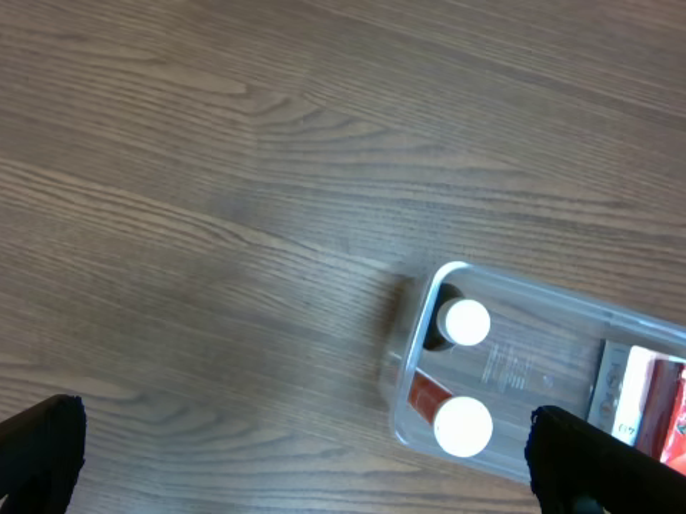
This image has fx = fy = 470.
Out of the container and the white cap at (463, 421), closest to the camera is the white cap.
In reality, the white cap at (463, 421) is 3.4 cm wide.
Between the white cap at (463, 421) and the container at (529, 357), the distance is 18.6 cm.
